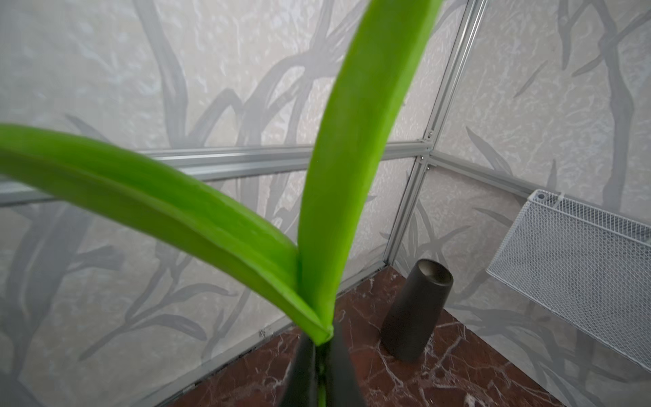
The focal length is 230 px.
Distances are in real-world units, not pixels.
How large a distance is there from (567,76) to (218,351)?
873 mm

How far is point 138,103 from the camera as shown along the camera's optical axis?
0.795 ft

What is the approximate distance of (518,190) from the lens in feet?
1.686

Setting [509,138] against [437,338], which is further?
[437,338]

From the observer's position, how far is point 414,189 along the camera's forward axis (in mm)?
706

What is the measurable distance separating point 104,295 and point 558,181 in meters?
0.823

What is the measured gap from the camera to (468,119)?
1.927 ft

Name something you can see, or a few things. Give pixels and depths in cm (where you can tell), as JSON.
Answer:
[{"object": "dark cone-shaped vase", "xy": [415, 309], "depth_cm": 45.6}, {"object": "white mesh basket", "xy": [580, 253]}]

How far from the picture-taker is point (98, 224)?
10.35 inches

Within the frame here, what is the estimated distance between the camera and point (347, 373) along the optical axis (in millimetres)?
66

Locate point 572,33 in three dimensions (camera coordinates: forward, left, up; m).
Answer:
(0.437, -0.476, 0.303)

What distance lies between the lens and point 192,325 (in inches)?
16.03

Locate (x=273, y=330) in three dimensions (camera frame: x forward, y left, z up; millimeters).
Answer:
(536, 120, -280)

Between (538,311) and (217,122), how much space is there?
2.553ft

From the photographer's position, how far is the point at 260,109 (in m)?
0.329

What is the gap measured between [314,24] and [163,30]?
0.192 metres

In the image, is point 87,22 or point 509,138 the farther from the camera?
point 509,138

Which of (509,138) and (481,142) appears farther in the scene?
(481,142)
